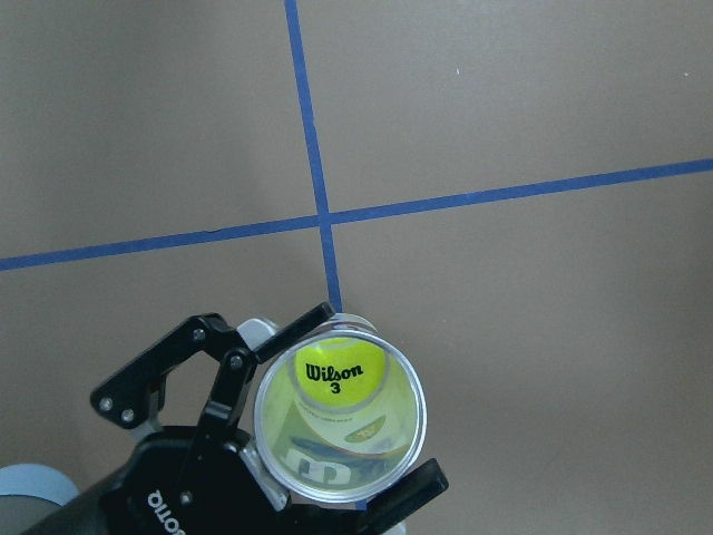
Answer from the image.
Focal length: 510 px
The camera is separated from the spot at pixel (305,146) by 44.2 cm.
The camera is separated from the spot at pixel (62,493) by 34.3 cm.
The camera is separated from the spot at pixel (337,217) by 44.1 cm.
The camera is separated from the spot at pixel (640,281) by 43.7 cm.
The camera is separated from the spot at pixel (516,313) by 43.7 cm.
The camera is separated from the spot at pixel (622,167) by 43.9 cm.
